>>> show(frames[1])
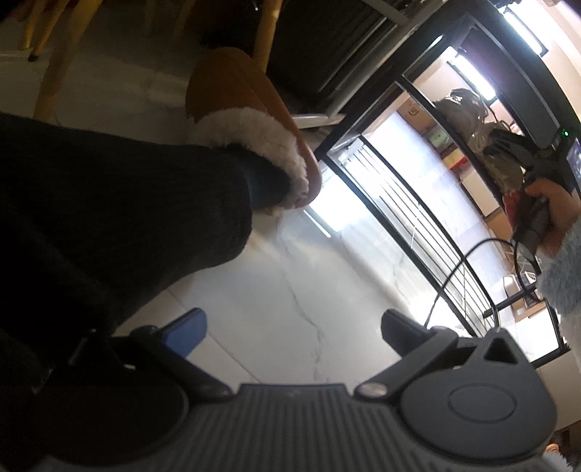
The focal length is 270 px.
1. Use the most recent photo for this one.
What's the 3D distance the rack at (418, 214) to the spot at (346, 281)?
~49 centimeters
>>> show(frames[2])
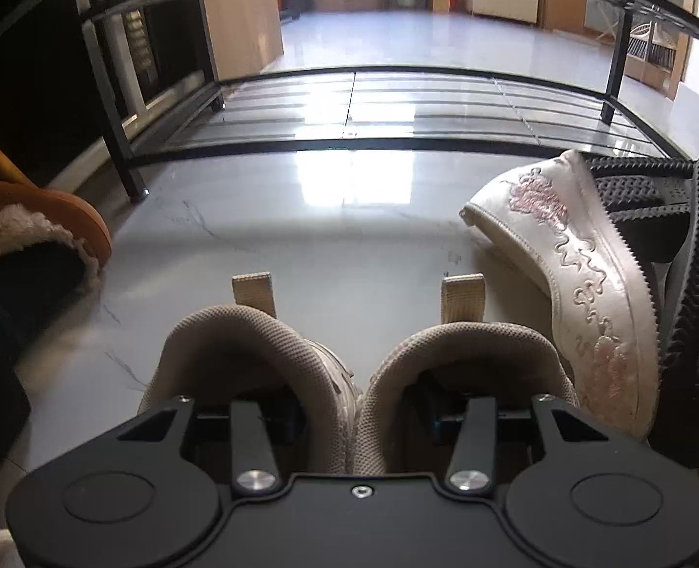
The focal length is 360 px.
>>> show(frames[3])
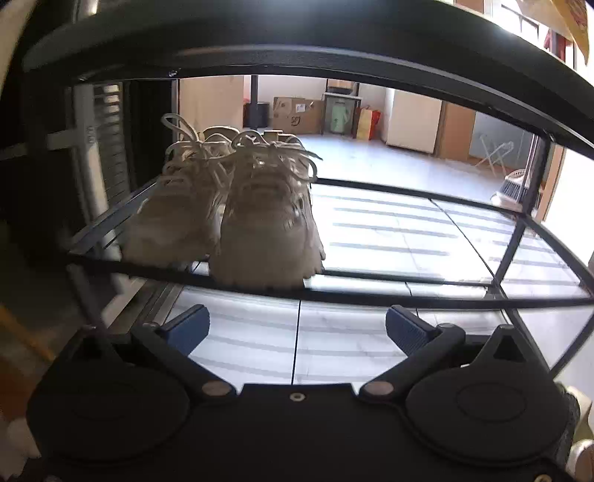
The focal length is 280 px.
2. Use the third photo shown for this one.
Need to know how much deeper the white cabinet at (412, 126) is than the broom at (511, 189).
~109 centimeters
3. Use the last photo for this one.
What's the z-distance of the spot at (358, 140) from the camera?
~241 centimeters
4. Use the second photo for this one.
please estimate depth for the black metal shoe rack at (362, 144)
~36 centimeters
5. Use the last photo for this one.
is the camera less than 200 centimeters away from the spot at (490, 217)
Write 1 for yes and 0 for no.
1
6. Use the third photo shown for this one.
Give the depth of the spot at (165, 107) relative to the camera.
~45 centimeters
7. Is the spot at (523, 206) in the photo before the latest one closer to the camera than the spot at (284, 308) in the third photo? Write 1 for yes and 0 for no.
1
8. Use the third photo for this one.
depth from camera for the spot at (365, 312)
~58 centimeters
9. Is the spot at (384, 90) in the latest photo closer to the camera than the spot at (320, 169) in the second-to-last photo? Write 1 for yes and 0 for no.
0
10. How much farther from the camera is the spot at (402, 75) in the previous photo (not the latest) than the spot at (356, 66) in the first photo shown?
12 centimeters
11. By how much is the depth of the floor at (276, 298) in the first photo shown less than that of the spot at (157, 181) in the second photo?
12 centimeters
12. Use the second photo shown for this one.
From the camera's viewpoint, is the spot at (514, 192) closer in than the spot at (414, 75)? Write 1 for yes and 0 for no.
1
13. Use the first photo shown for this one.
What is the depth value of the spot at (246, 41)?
~59 centimeters
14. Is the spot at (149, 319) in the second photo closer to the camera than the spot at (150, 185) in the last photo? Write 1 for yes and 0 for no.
1
